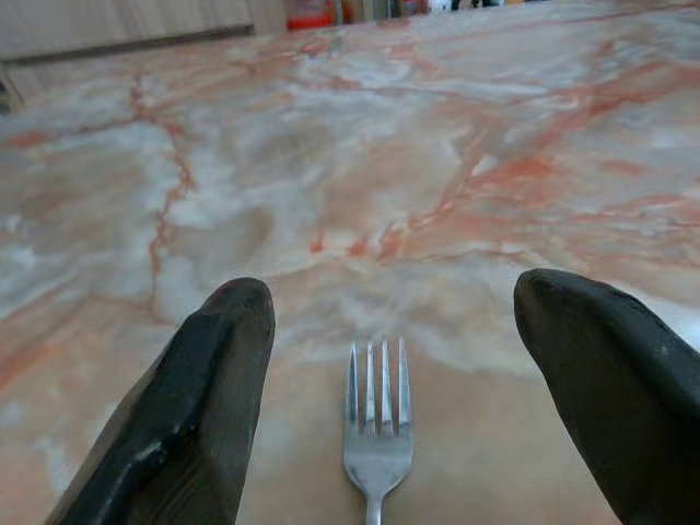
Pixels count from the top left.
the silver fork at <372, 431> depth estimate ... 6 inches.
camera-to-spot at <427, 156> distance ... 12 inches.
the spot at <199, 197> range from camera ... 12 inches.
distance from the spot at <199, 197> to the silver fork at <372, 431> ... 8 inches.
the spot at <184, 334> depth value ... 3 inches.
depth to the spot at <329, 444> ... 6 inches.
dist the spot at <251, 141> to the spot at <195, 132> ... 3 inches.
